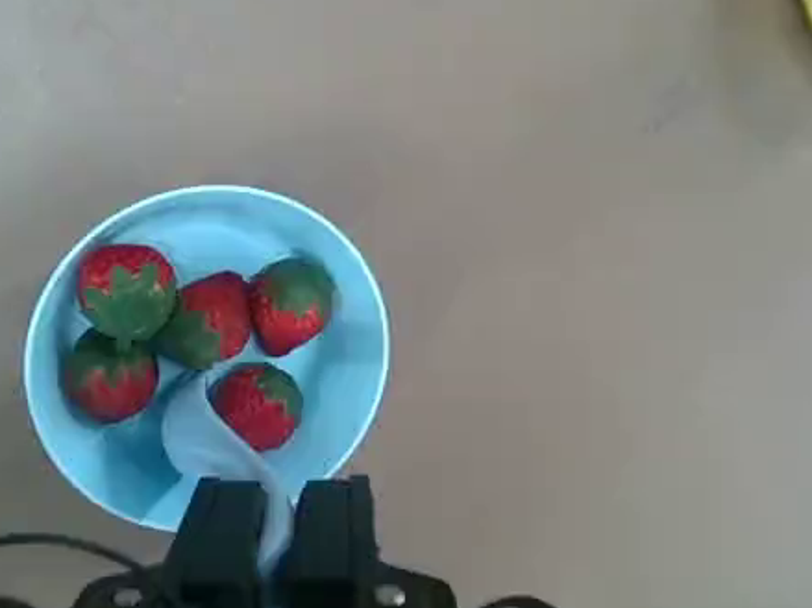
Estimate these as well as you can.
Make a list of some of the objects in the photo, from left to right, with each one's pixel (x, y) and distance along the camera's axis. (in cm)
1. red strawberry: [110, 381]; 23.4 cm
2. light blue bowl: [123, 468]; 24.8 cm
3. red strawberry: [128, 291]; 22.7 cm
4. red strawberry: [209, 324]; 24.1 cm
5. red strawberry: [261, 403]; 24.5 cm
6. red strawberry: [291, 302]; 25.0 cm

